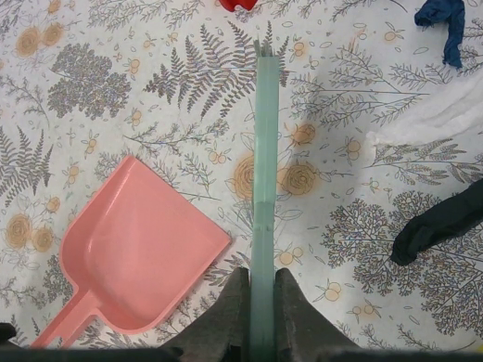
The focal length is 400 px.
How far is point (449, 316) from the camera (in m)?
0.28
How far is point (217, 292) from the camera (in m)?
0.35
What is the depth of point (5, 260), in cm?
45.1
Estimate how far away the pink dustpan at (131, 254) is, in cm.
36.8
